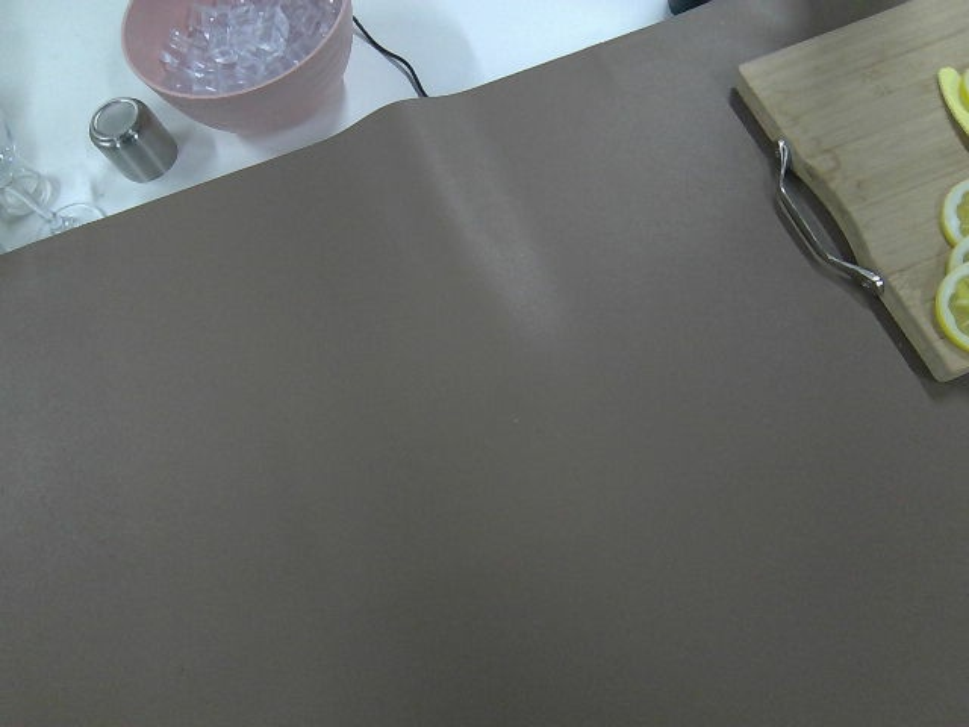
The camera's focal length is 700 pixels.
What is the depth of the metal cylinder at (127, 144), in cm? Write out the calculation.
Physical span ≈ 5.5 cm
Opposite edges: (111, 161), (155, 117)
Span in pixels = √((155 - 111)² + (161 - 117)²) = 62 px
Depth = focal length · physical span / span in pixels = 700 · 5.5 / 62 = 62.1 cm
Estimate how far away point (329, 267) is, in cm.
47.2
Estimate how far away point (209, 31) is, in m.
0.624
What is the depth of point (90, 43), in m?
0.727
